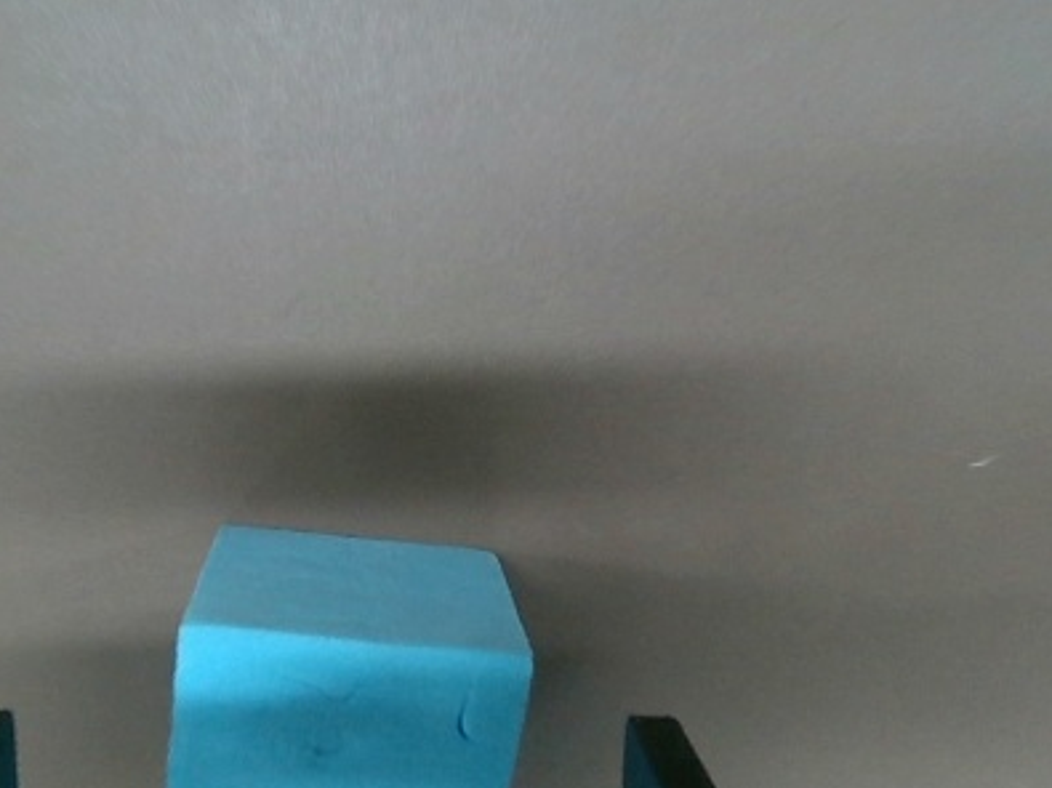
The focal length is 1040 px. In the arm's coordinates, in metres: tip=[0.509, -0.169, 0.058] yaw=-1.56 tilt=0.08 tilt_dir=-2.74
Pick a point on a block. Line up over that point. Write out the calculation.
Block: at (355, 672)
Going straight down, the gripper lands at: (326, 706)
Error right in the image ≈ 0.005 m
Error up in the image ≈ 0.005 m
Image right, in the arm's axes = (cos(yaw), sin(yaw)) = (cos(-1.56), sin(-1.56)) = (0.011, -1.000)
Image up, in the arm's axes = (-sin(yaw), cos(yaw)) = (1.000, 0.011)
Move = error right × image right + error up × image up = 0.005 × (0.011, -1.000) + 0.005 × (1.000, 0.011) = (0.005, -0.005) m
New position = tip + move = (0.509, -0.169) + (0.005, -0.005) = (0.514, -0.174) m
Length of the move = √(0.005² + (-0.005)²) = 0.007 m
Already lined up (within 0.02 m)? 0.007 < 0.02, so yes
